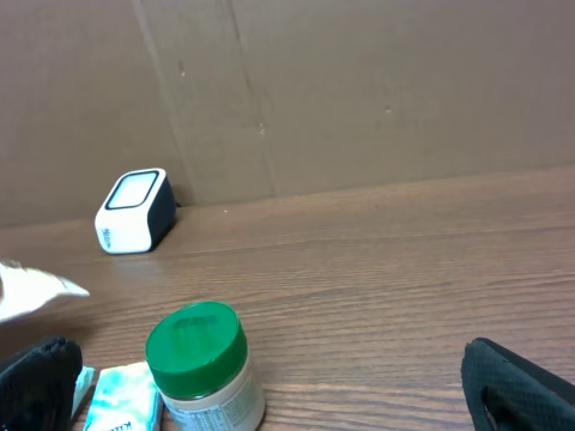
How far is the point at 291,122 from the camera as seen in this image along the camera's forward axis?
0.598 metres

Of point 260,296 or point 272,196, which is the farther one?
point 272,196

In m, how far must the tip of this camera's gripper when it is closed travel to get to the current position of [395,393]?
0.230

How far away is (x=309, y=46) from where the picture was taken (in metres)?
0.541

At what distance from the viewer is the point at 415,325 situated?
0.342 m

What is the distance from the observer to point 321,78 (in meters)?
0.559

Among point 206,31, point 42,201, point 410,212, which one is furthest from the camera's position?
point 42,201

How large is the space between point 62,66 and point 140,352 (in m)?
0.504

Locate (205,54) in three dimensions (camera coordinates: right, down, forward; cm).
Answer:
(-12.2, -23.9, 57.1)

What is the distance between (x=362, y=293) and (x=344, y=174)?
27.1cm

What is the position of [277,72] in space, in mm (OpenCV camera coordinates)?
(-15, -209, 566)

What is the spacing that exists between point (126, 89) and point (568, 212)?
2.097 feet

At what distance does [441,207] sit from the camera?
517 millimetres

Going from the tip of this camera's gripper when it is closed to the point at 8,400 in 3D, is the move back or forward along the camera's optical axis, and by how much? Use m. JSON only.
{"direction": "back", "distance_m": 0.024}

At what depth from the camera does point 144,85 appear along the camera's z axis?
611 mm

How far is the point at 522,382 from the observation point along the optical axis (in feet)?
0.243

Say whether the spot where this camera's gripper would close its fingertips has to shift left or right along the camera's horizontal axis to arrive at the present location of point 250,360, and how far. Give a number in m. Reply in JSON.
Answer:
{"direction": "left", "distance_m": 0.023}

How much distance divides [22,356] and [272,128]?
0.556 metres

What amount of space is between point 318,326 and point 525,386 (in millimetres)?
301

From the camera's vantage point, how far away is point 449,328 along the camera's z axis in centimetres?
33.1

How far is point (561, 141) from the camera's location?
1.783 ft

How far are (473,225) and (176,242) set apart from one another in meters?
0.403

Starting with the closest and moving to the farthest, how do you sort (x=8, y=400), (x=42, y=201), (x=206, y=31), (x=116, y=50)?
(x=8, y=400) < (x=206, y=31) < (x=116, y=50) < (x=42, y=201)

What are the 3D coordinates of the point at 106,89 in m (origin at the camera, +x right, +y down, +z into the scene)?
(-0.298, -0.207, 0.626)

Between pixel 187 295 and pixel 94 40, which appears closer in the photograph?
pixel 187 295

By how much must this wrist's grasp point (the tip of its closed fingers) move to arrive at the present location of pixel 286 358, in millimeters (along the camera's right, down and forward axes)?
(2, 89, 241)

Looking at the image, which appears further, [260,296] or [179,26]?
[179,26]
